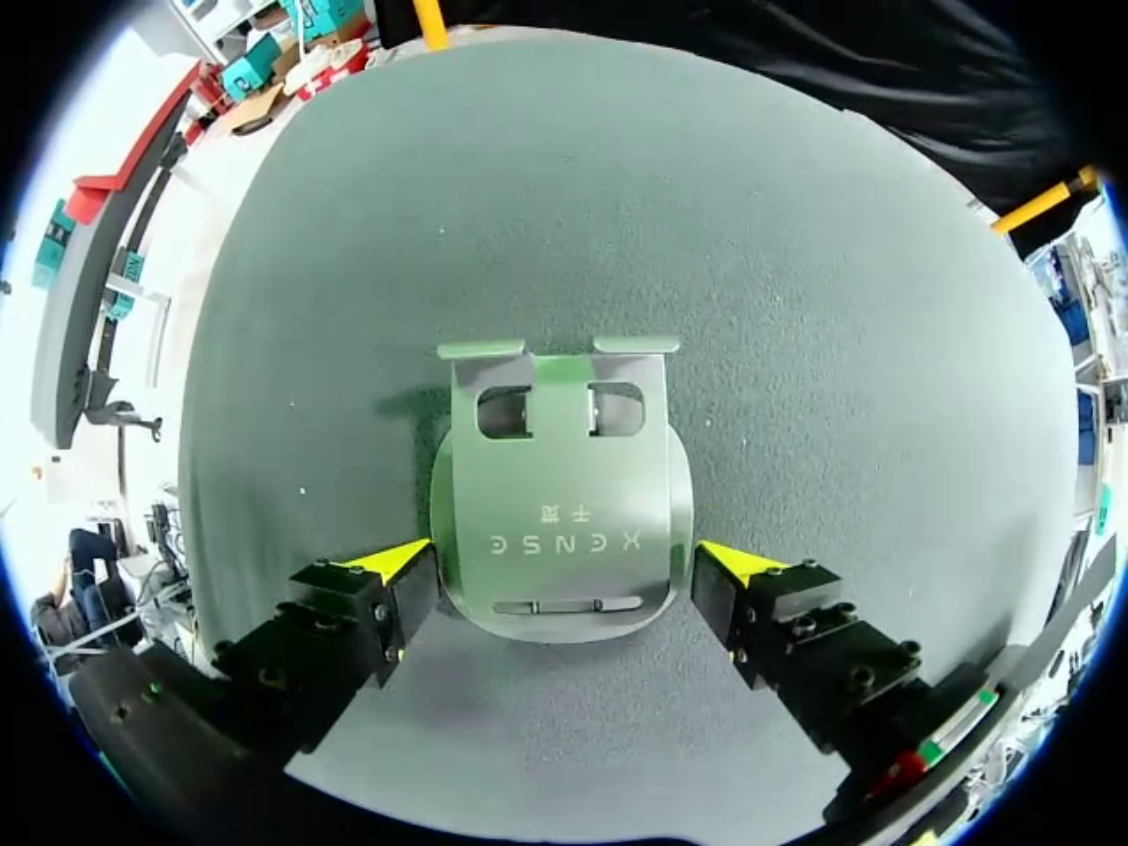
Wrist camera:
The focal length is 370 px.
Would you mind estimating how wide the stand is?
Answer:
0.082 metres
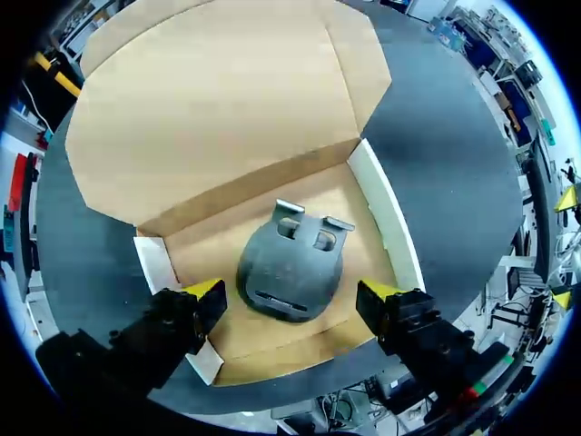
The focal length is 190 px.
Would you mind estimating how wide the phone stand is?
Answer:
0.077 metres
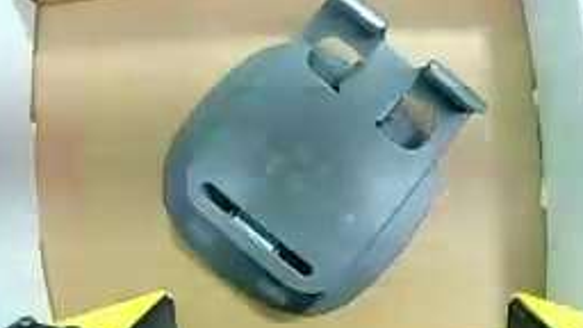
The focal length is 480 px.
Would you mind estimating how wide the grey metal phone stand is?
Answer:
0.076 metres
